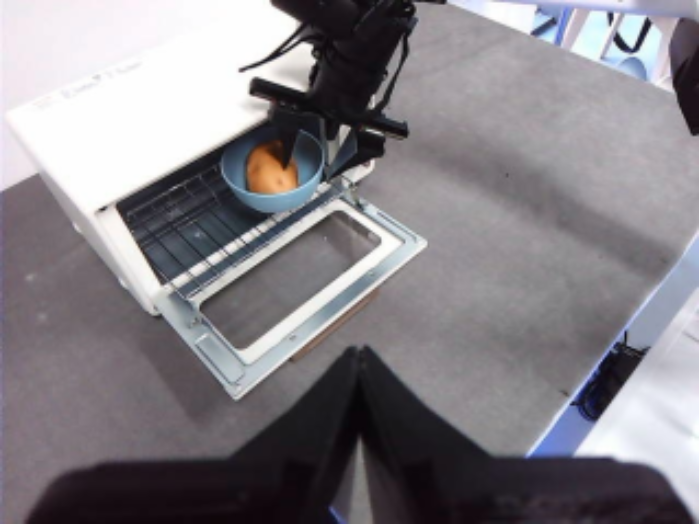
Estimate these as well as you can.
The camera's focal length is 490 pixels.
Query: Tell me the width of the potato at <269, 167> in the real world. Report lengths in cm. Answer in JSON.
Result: {"estimate_cm": 6.0}
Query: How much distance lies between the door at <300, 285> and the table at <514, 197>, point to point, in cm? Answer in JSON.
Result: {"estimate_cm": 33.4}
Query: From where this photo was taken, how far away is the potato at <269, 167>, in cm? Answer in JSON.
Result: {"estimate_cm": 58.7}
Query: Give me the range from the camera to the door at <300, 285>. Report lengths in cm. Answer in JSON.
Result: {"estimate_cm": 63.0}
